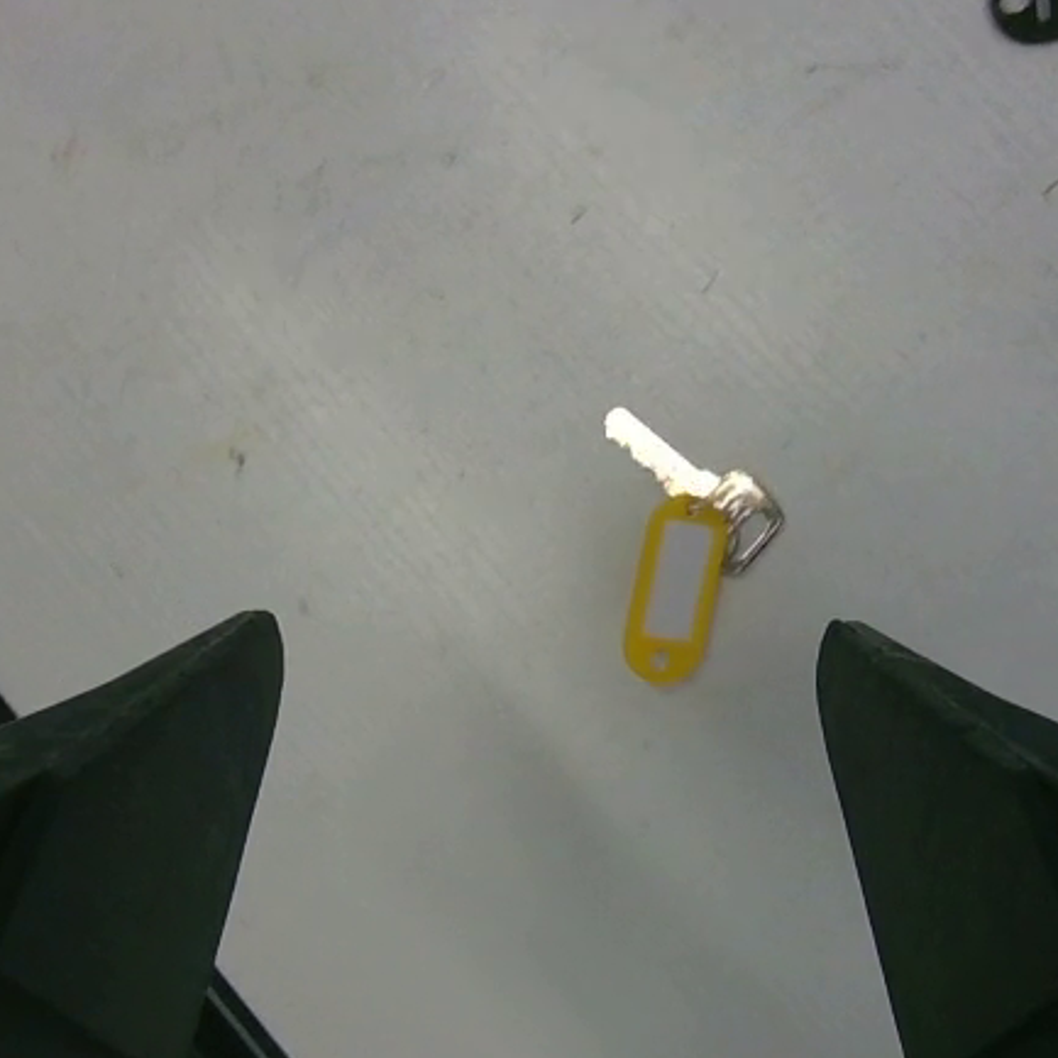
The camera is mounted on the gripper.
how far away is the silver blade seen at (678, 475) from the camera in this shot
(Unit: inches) About 9.9 in
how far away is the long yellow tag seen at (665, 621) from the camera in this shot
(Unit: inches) About 9.5 in
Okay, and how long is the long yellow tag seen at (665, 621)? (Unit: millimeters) About 47 mm
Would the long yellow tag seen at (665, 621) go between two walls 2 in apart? Yes
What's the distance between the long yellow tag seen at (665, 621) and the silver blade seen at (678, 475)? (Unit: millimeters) About 39 mm
